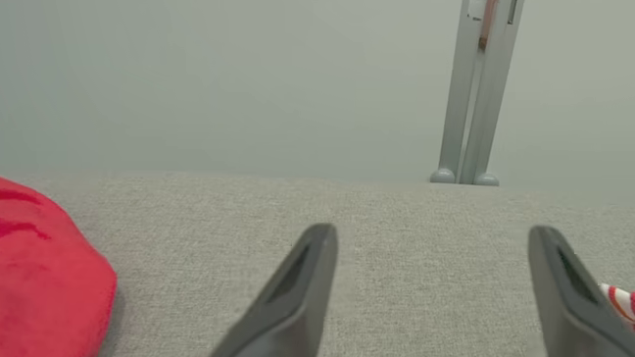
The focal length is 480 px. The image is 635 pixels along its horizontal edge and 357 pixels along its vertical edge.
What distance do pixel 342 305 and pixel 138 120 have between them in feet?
1.827

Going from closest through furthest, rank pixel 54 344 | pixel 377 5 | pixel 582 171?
pixel 54 344 → pixel 377 5 → pixel 582 171

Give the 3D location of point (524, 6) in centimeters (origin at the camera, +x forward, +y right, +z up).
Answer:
(61.3, 27.4, 23.1)

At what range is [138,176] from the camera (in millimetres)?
434

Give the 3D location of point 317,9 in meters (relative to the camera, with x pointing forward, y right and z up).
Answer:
(0.650, 0.003, 0.219)

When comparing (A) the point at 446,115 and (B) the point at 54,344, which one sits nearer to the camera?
(B) the point at 54,344

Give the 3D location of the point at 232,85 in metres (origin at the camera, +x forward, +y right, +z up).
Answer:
(0.705, -0.112, 0.126)

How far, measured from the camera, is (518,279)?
28.5cm

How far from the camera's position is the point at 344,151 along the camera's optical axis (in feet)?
2.421

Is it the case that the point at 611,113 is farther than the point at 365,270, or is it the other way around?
the point at 611,113

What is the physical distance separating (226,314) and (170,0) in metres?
0.510

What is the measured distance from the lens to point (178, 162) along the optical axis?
0.760 meters

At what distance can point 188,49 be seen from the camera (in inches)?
27.03

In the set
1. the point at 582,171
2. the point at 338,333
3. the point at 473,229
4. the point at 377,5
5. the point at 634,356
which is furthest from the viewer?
the point at 582,171

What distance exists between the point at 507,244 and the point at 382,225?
0.092m

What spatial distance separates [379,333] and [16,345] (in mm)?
160

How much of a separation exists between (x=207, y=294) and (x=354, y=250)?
0.093 metres

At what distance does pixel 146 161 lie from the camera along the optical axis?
0.765 metres

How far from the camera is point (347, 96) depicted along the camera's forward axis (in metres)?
0.699

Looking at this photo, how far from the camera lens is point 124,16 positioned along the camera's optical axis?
0.674 meters

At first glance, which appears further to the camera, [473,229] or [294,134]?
[294,134]

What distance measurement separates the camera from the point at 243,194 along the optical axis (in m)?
0.396

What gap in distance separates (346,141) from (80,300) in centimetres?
51.7
